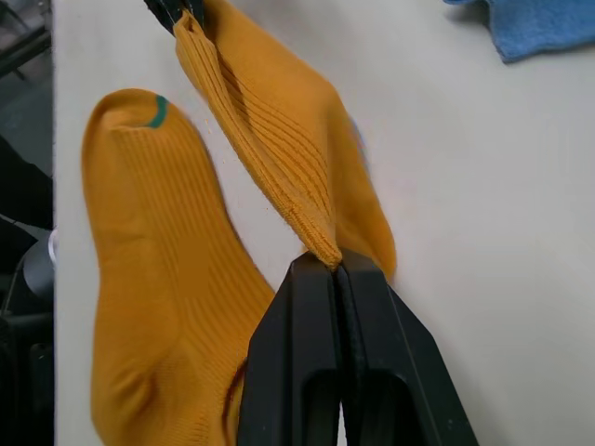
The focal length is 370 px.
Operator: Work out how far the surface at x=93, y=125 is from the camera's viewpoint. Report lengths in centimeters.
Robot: 23.6cm
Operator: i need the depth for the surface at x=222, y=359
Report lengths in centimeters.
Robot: 15.9cm
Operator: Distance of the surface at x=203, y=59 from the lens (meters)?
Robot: 0.138m
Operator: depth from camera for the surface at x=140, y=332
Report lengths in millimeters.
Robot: 177mm
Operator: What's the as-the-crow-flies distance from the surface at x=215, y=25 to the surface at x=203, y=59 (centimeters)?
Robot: 3.2cm
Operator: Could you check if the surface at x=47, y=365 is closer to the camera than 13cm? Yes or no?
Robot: No
